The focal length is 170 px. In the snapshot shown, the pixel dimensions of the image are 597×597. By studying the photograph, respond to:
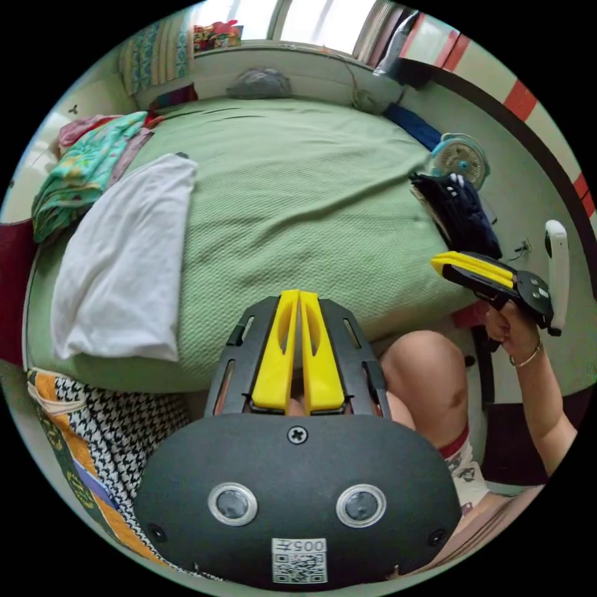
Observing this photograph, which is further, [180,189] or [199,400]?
[199,400]

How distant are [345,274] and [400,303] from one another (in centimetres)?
13.3

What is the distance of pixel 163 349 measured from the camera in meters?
0.202

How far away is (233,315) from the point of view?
26.1 centimetres

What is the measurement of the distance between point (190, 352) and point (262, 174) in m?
0.401

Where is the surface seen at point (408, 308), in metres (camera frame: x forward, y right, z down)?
(0.333, 0.229, 0.014)

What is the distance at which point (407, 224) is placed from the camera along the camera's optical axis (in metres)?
0.392

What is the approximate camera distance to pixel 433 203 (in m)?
0.392

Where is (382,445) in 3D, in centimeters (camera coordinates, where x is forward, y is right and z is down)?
(4.3, 2.7, 4.8)

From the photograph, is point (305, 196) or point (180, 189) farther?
point (305, 196)

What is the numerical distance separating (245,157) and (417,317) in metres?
0.591

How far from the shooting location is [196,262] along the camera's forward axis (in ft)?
0.865

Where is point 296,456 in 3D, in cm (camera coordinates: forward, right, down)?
(4.1, -0.2, 4.8)

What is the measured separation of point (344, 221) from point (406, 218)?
0.209 meters

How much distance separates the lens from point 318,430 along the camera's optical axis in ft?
0.158

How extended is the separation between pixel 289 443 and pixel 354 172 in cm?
59.3

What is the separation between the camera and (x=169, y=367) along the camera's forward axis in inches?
8.90

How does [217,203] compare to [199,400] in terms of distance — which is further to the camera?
[199,400]

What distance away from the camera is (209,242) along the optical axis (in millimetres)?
274

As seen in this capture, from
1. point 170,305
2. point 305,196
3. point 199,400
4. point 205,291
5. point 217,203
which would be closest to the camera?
point 170,305

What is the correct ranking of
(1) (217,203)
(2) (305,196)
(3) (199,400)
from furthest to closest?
1. (3) (199,400)
2. (2) (305,196)
3. (1) (217,203)

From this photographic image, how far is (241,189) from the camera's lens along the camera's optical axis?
31.3cm

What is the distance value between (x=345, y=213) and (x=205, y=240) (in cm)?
29.5
